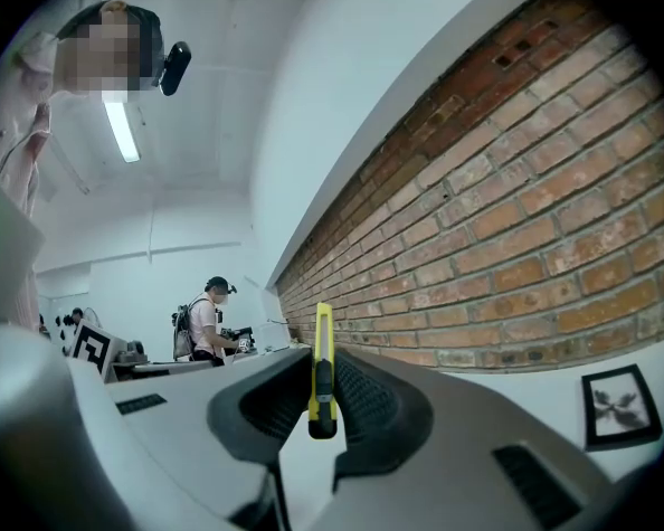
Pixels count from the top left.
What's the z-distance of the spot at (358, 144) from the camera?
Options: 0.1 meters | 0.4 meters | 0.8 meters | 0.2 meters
0.4 meters
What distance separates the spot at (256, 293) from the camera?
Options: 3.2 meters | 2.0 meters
2.0 meters
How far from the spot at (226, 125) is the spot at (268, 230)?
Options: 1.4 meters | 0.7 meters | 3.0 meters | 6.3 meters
1.4 meters
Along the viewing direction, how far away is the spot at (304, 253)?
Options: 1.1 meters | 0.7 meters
1.1 meters
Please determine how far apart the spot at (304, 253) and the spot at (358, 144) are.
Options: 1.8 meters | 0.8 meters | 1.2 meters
0.8 meters
